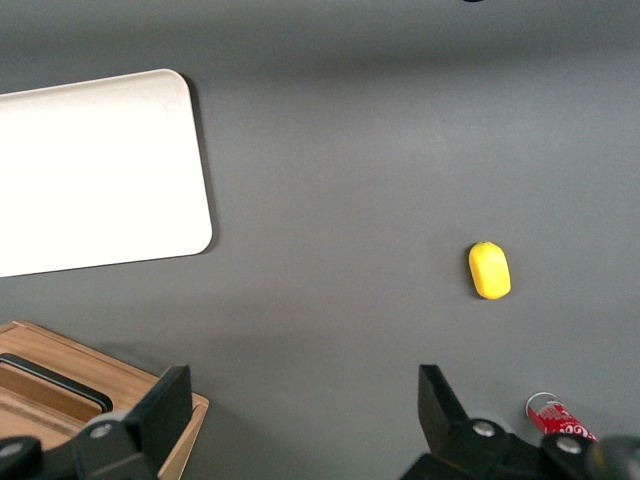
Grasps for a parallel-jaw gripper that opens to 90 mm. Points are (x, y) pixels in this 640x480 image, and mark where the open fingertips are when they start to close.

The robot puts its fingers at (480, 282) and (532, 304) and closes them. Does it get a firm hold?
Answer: No

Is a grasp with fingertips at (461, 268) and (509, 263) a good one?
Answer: Yes

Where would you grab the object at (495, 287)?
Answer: [[459, 259], [513, 278]]

